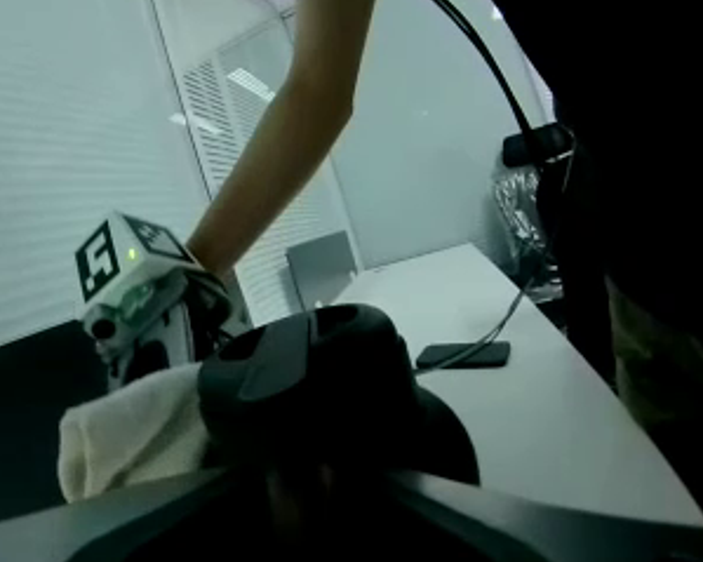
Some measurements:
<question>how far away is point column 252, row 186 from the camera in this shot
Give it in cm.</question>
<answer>approximately 31.6 cm</answer>
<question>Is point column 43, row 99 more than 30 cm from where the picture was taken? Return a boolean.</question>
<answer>true</answer>
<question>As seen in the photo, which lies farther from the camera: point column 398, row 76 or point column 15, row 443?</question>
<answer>point column 398, row 76</answer>
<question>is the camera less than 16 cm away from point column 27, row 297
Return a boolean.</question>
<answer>false</answer>
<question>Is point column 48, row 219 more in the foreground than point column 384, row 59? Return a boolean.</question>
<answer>true</answer>
